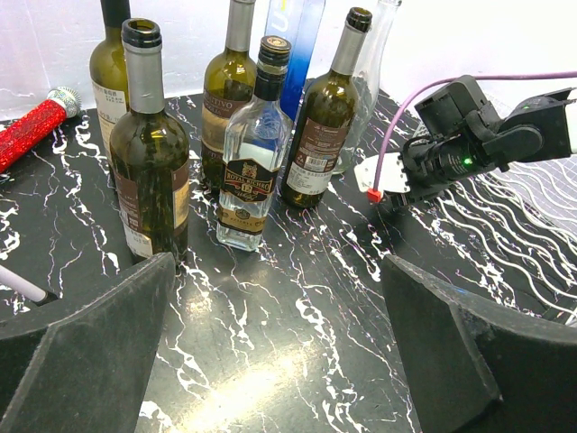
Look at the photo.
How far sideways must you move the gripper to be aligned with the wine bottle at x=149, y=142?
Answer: Something like 11.8 centimetres to the left.
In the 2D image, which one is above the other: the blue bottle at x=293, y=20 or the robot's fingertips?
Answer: In the 2D image, the blue bottle at x=293, y=20 is above the robot's fingertips.
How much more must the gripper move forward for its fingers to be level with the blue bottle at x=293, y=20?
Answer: 43.8 centimetres from the fingertips.
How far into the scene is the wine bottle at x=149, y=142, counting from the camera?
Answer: That's 31.6 centimetres.
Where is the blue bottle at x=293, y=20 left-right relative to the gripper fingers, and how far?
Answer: Approximately 1.6 centimetres to the right.
